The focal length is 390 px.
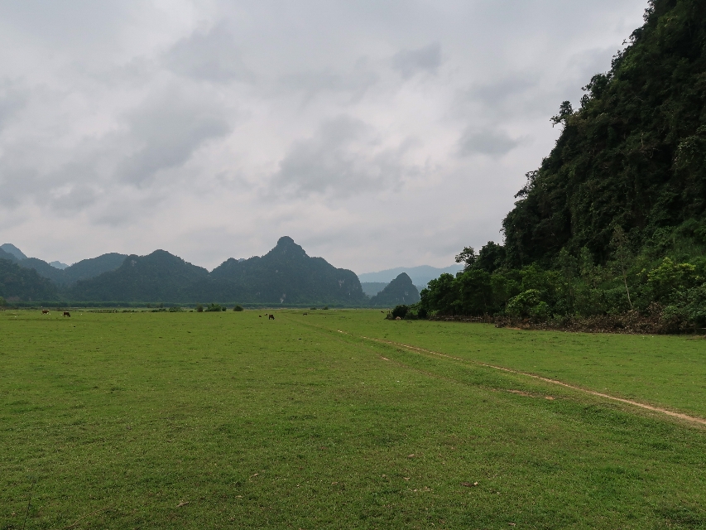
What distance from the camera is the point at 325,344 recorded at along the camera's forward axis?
24005 millimetres

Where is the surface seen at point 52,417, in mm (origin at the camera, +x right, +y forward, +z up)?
(-6690, 8646, -3402)

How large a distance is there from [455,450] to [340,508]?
8.82ft

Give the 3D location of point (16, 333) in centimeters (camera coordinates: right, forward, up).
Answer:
(-2435, 2814, -495)

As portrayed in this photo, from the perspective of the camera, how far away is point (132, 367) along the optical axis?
15285 mm

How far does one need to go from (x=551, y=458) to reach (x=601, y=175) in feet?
180

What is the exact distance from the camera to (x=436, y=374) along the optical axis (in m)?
14.5

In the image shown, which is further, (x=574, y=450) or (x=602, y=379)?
(x=602, y=379)

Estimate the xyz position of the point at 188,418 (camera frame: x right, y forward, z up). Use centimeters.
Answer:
(-365, 861, -341)

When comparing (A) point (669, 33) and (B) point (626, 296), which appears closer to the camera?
(B) point (626, 296)

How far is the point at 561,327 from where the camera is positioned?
3375 cm

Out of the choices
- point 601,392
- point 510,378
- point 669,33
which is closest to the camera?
point 601,392

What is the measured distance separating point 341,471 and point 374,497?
87 cm

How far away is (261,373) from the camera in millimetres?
14112

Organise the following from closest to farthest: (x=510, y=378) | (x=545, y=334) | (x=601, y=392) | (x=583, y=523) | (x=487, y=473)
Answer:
(x=583, y=523) → (x=487, y=473) → (x=601, y=392) → (x=510, y=378) → (x=545, y=334)

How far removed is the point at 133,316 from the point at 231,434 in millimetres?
61154

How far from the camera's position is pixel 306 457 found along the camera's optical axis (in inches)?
258

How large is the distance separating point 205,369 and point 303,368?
3.72 m

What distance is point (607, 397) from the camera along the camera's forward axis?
10204 mm

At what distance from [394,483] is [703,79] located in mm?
55449

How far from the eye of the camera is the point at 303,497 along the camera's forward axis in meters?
5.25

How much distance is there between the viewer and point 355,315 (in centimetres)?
7793

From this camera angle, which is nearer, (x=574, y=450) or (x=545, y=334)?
(x=574, y=450)
